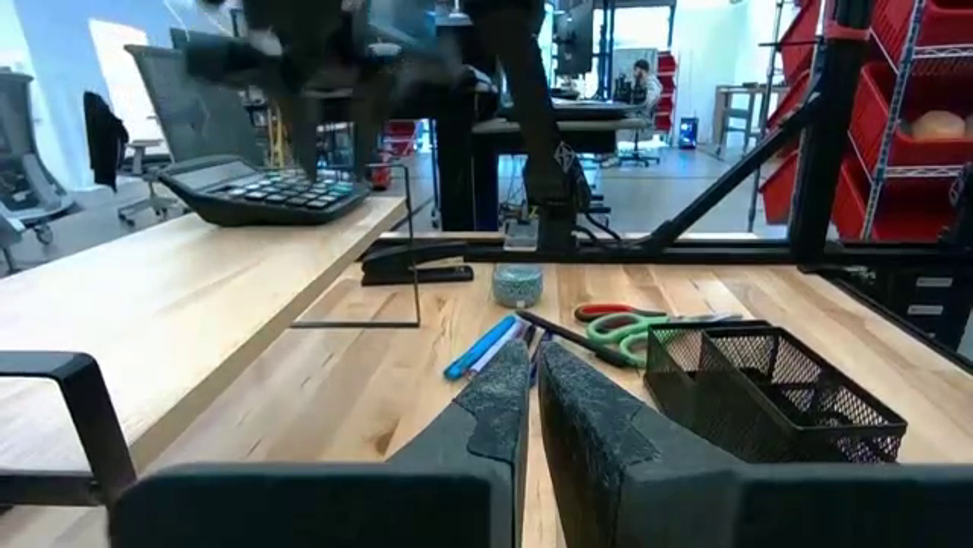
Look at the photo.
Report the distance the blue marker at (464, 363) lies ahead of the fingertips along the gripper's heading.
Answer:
31.1 cm
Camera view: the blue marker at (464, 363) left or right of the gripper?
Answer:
left
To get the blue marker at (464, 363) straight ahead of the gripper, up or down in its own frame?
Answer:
down
